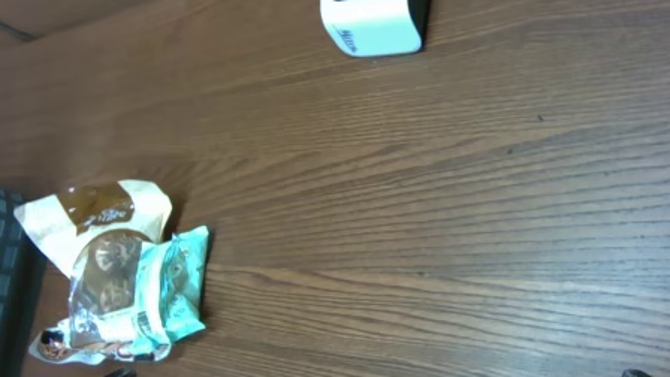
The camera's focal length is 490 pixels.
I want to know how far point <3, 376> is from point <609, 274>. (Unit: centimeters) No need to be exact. They're about 71cm apart.
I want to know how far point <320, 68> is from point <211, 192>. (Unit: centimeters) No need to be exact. They're about 18cm apart.
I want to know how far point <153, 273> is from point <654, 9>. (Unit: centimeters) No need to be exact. They're about 50cm apart.
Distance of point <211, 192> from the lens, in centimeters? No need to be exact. It's 56cm away.
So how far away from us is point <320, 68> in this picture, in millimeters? 522mm or so.
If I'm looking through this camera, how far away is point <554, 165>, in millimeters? About 367mm.
